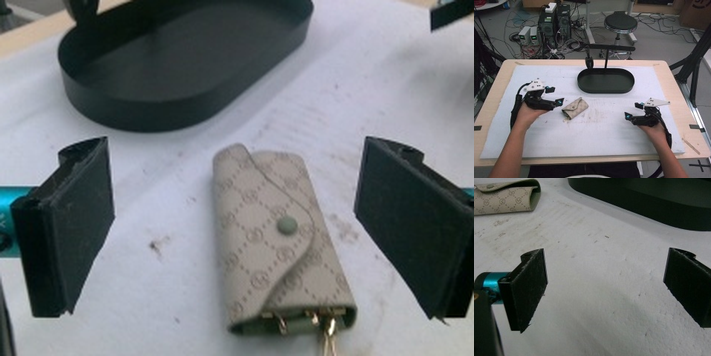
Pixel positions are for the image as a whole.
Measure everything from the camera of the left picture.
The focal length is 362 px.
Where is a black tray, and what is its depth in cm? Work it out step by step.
Position in the image: (183, 48)
Endpoints: (60, 44), (302, 44)
Size in pixels = 302 - 60 = 242 px
Physical size ~ 23.4 cm
Depth = focal length * physical size / size in pixels = 362 * 23.4 / 242 = 35.0 cm
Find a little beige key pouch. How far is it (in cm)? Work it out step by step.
Position in the image: (278, 238)
Endpoints: (217, 245), (328, 234)
Size in pixels = sqrt((328 - 217)**2 + (245 - 234)**2) = 112 px
Physical size ~ 6.0 cm
Depth = focal length * physical size / size in pixels = 362 * 6.0 / 112 = 19.4 cm
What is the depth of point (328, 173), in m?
0.256
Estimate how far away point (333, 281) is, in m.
0.174
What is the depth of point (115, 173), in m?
0.243
